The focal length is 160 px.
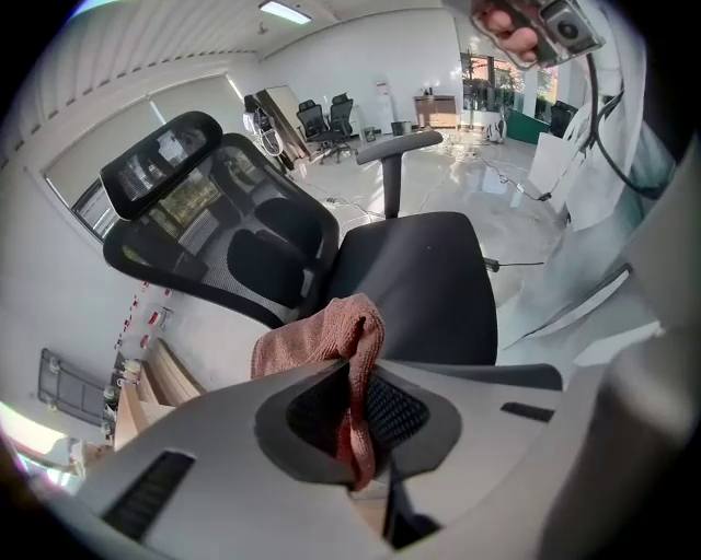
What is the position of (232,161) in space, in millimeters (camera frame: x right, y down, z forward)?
(-338, -344, 359)

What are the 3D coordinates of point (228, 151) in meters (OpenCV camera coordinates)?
(-0.358, -0.381, 0.349)

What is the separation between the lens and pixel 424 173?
1604 millimetres

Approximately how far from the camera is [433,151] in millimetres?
1929

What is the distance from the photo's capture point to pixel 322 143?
3.004 m

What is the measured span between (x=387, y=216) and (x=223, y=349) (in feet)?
4.808

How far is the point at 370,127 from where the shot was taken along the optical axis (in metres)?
2.800

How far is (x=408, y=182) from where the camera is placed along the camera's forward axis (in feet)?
5.169

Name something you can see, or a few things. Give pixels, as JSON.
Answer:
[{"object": "cloth", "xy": [312, 340]}]

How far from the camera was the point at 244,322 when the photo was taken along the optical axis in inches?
45.54

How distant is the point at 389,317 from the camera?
39.2cm

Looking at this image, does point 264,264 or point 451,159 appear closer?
point 264,264

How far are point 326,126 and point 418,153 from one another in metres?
1.954

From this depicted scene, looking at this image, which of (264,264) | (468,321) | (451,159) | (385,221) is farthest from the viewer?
(451,159)

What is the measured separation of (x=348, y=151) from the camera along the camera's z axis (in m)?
2.711

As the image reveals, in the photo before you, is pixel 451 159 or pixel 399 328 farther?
pixel 451 159

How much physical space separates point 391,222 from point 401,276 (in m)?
0.235

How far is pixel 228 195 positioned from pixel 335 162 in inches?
111.20
